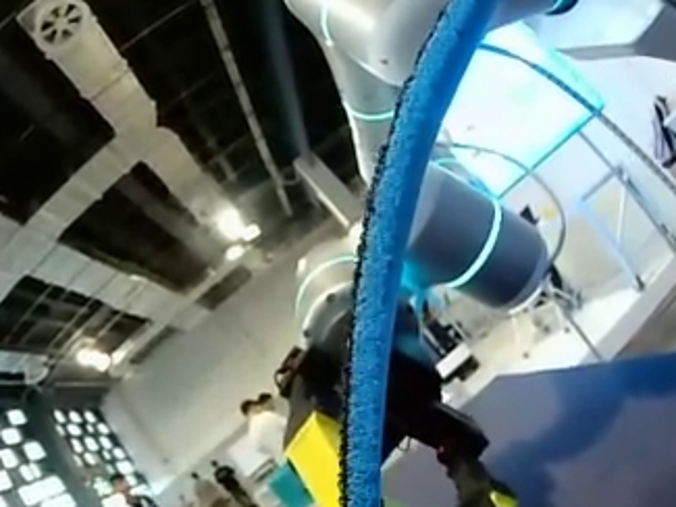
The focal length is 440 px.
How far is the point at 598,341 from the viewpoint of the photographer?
2311 mm

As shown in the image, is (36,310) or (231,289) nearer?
(36,310)

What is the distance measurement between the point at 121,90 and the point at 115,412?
5.710 m

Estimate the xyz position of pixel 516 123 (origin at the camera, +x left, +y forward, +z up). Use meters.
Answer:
(-0.807, 1.869, 0.631)

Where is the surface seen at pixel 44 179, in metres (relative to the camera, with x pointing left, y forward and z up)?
(3.405, 4.286, 1.016)

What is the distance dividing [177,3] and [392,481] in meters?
4.781

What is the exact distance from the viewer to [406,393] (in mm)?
260

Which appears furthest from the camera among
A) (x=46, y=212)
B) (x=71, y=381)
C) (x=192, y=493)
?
(x=71, y=381)

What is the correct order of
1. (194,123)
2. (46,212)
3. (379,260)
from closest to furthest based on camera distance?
(379,260) < (46,212) < (194,123)

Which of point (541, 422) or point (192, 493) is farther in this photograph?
point (192, 493)

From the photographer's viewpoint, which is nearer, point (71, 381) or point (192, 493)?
point (192, 493)

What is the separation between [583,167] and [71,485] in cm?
838.1

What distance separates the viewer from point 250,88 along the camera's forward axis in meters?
5.407

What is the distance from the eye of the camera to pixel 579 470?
31.0 cm

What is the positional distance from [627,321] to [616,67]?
1733 millimetres

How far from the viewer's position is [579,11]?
1.431 feet

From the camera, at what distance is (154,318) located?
7166 mm

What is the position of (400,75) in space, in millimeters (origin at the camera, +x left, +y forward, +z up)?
(-54, 380, 165)

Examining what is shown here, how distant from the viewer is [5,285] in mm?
4547

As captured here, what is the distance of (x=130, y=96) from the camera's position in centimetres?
424.3

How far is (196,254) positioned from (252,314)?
4.613ft

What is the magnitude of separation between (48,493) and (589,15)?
326.76 inches

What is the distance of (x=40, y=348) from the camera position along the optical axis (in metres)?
5.984
